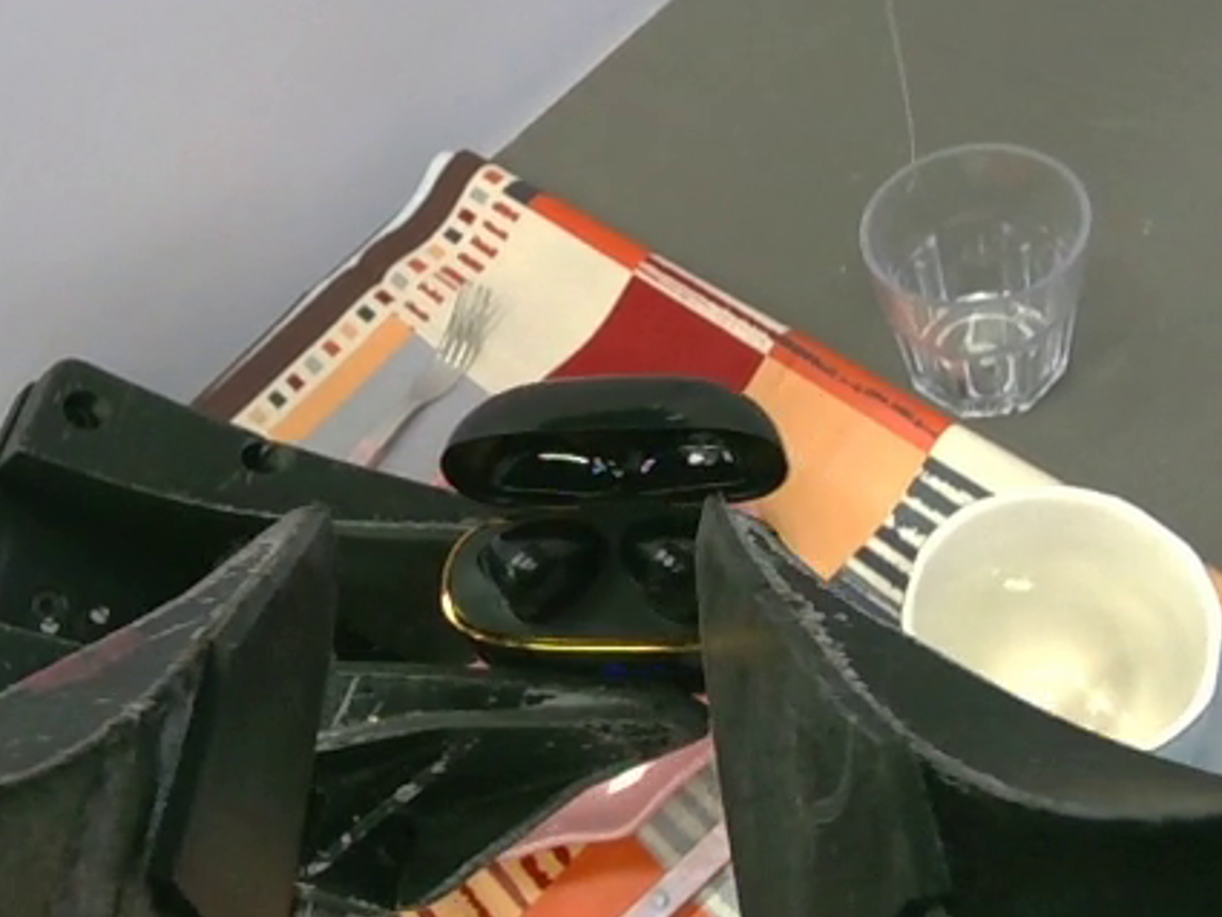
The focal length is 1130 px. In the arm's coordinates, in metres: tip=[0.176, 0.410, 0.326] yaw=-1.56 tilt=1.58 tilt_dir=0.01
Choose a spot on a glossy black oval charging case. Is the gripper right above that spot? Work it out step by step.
Glossy black oval charging case: at (599, 472)
Spot straight below the gripper: (571, 611)
Gap right in the picture ≈ 0.007 m
Gap up in the picture ≈ 0.018 m
Picture right, in the arm's axes = (cos(yaw), sin(yaw)) = (cos(-1.56), sin(-1.56)) = (0.011, -1.000)
Picture up, in the arm's axes = (-sin(yaw), cos(yaw)) = (1.000, 0.011)
Move = gap right * picture right + gap up * picture up = 0.007 * (0.011, -1.000) + 0.018 * (1.000, 0.011) = (0.018, -0.007) m
New position = tip + move = (0.176, 0.410) + (0.018, -0.007) = (0.194, 0.403) m
Distance to move = sqrt(0.018^2 + (-0.007)^2) = 0.019 m
Lined up (within 0.02 m)? 0.019 < 0.02, so yes
